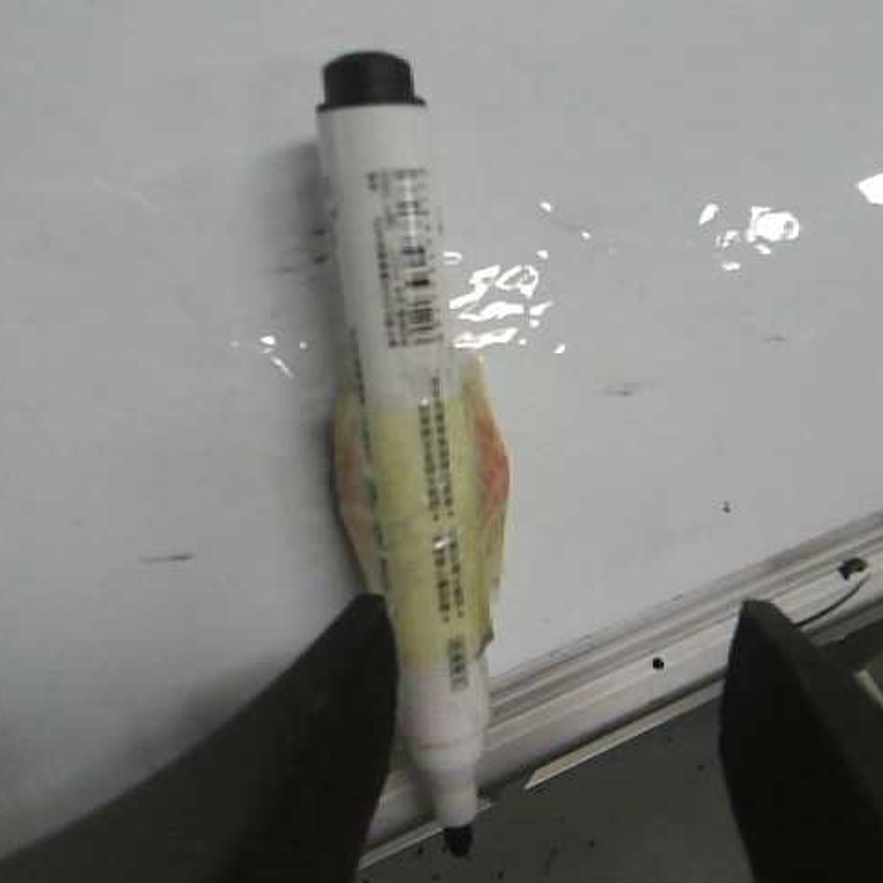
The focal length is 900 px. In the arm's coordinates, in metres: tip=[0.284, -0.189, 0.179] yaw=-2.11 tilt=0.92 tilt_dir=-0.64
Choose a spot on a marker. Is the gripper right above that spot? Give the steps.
Marker: pixel (424, 538)
Spot straight below the gripper: (498, 773)
Error right in the image ≈ -0.019 m
Error up in the image ≈ 0.026 m
Image right, in the arm's axes = (cos(yaw), sin(yaw)) = (cos(-2.11), sin(-2.11)) = (-0.513, -0.858)
Image up, in the arm's axes = (-sin(yaw), cos(yaw)) = (0.858, -0.513)
Move = error right × image right + error up × image up = -0.019 × (-0.513, -0.858) + 0.026 × (0.858, -0.513) = (0.032, 0.003) m
Target = tip + move = (0.284, -0.189) + (0.032, 0.003) = (0.316, -0.186) m
Distance to move = √(0.032² + 0.003²) = 0.032 m
Lined up (within 0.02 m)? 0.032 ≥ 0.02, so no
